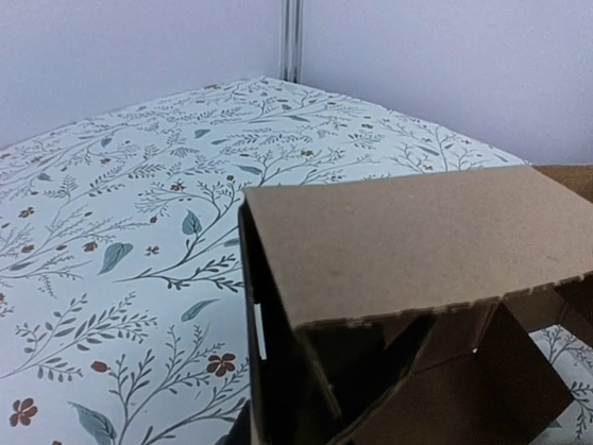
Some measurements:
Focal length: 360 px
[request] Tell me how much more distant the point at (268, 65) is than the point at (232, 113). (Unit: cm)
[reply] ~21.1cm
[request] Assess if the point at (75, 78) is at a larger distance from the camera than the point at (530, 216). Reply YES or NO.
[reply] YES
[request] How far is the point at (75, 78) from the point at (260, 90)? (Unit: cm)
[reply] ~30.1cm
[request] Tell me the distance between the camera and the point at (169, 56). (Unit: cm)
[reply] ~52.7cm
